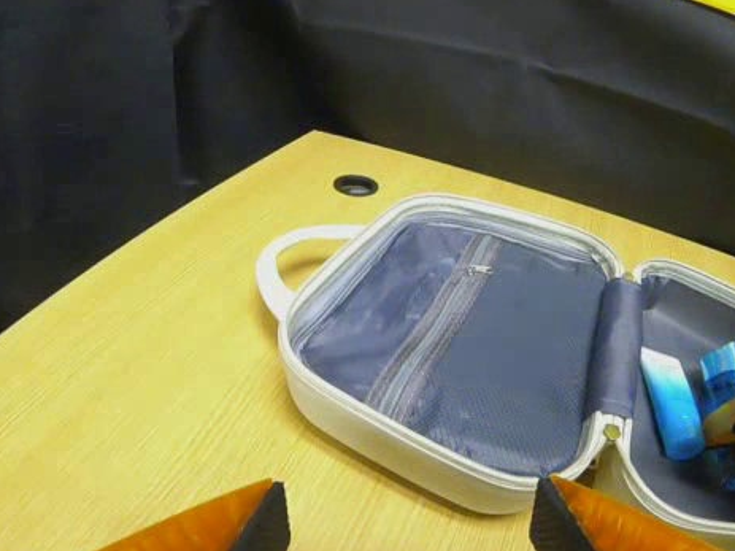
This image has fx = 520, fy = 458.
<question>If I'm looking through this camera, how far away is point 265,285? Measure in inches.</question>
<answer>14.0</answer>
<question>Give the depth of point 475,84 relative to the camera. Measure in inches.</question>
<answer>23.6</answer>
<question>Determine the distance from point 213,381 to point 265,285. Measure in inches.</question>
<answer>3.4</answer>
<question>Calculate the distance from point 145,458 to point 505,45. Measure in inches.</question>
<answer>24.0</answer>
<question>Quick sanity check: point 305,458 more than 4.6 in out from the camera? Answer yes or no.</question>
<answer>Yes.</answer>
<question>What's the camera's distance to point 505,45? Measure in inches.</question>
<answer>21.8</answer>
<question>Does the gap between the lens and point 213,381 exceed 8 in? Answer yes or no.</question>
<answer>Yes.</answer>
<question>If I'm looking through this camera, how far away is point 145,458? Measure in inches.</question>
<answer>10.7</answer>
